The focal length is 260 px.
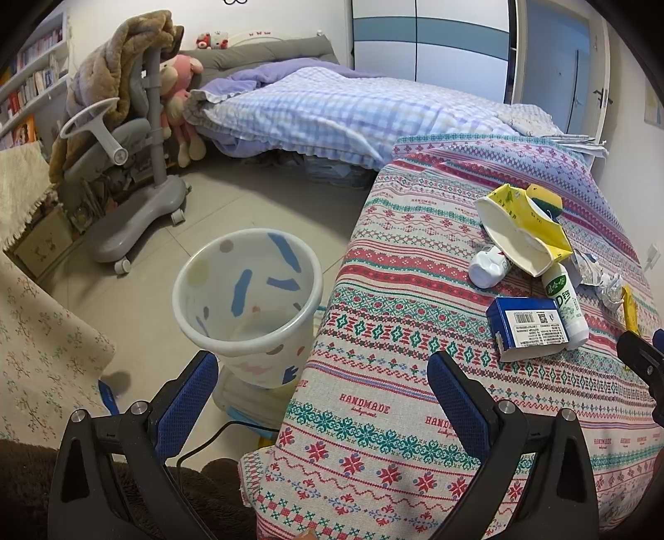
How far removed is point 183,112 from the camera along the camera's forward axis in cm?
95.8

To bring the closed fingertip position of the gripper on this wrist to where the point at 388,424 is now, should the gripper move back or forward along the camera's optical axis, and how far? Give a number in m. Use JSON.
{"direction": "forward", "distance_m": 0.026}

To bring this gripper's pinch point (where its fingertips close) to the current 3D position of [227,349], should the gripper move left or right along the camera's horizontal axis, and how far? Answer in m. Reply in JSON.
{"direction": "left", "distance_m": 0.090}

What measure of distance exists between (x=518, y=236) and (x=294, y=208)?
76.8cm

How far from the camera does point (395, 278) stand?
0.823 ft

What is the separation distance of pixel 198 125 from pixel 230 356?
1.27 metres

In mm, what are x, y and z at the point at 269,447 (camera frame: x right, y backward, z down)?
(-58, -219, 173)

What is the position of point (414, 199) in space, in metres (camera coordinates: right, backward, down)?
(0.133, -0.353, -0.122)

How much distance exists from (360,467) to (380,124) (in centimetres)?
63.7

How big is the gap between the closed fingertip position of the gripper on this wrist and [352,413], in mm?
72

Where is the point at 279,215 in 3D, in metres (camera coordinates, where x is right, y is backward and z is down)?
(-0.161, -0.857, -0.226)

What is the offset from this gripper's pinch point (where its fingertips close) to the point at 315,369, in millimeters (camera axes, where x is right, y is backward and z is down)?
(-8, -65, 36)

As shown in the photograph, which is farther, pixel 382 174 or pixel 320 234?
pixel 320 234

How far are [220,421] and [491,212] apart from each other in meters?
0.56

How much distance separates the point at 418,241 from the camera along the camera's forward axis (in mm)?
281

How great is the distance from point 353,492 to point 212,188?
47.86 inches

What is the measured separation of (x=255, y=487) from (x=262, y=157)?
4.185ft

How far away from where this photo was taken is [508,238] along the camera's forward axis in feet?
0.74

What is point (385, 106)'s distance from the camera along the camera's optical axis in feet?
1.65

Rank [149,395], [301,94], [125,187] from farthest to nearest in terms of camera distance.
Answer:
[125,187], [301,94], [149,395]

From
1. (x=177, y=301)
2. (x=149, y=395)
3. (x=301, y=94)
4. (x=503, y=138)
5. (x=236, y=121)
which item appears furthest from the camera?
(x=236, y=121)

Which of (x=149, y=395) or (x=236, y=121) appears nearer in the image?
(x=149, y=395)

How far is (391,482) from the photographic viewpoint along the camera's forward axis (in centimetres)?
12.6

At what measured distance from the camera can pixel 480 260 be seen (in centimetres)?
22.0

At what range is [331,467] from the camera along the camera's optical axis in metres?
0.14

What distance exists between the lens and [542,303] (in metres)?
0.18
